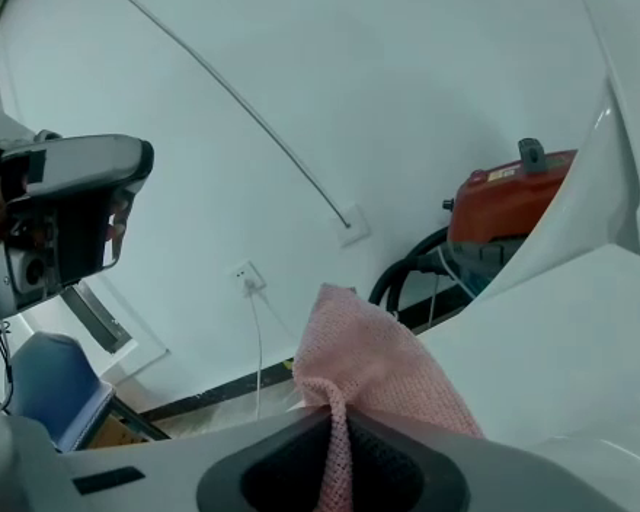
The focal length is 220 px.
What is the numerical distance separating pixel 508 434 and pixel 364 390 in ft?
0.238

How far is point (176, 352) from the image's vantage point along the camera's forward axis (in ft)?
2.490

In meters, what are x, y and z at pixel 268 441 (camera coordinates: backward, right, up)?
(-0.059, -0.019, -0.063)

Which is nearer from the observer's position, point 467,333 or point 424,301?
point 467,333

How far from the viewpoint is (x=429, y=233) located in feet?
1.961

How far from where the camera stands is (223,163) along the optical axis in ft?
1.884

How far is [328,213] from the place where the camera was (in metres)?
0.598

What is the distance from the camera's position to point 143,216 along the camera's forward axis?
0.621 m

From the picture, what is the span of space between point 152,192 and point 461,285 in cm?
86.2

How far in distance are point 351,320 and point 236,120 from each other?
2.049 ft

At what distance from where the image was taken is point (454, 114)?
506 mm

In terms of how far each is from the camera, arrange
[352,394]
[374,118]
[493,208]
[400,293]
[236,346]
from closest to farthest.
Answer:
[352,394], [493,208], [374,118], [400,293], [236,346]

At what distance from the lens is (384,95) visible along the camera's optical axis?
1.671 ft

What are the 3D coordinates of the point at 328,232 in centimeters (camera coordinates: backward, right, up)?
(-61.1, 2.1, 6.7)

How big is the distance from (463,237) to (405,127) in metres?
0.355

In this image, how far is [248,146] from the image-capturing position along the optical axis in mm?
560

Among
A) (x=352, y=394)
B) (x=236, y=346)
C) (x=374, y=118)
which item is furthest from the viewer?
(x=236, y=346)

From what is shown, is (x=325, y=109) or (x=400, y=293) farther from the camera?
(x=400, y=293)

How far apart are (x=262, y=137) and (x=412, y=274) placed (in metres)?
0.554

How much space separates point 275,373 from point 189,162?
750 mm

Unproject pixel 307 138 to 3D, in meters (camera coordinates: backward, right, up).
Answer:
(-0.549, -0.034, 0.301)

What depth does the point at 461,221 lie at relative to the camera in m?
0.345

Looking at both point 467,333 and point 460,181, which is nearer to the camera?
point 467,333
